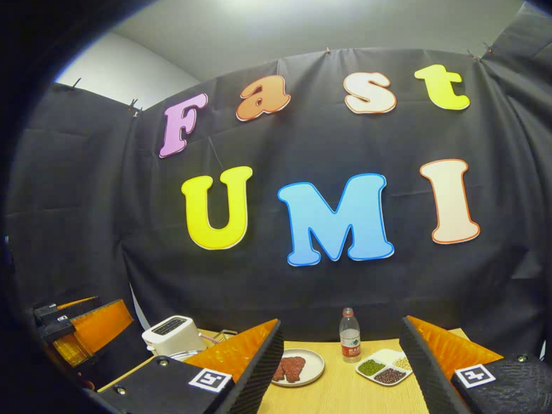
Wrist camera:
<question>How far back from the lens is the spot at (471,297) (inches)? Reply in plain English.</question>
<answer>The depth of the spot at (471,297) is 19.0 inches.</answer>
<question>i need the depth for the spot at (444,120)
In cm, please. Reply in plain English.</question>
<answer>Looking through the camera, the spot at (444,120) is about 59.1 centimetres away.</answer>
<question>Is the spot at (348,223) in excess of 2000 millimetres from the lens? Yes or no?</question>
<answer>No</answer>
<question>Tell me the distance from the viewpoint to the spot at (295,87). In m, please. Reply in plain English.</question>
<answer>Relative to the camera, the spot at (295,87) sits at a depth of 0.804 metres.</answer>
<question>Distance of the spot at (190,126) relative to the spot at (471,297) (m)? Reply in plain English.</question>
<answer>Going straight from the spot at (471,297) to the spot at (190,126) covers 1.383 metres.</answer>
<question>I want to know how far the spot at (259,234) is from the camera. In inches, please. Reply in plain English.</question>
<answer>The spot at (259,234) appears at a camera distance of 30.9 inches.</answer>
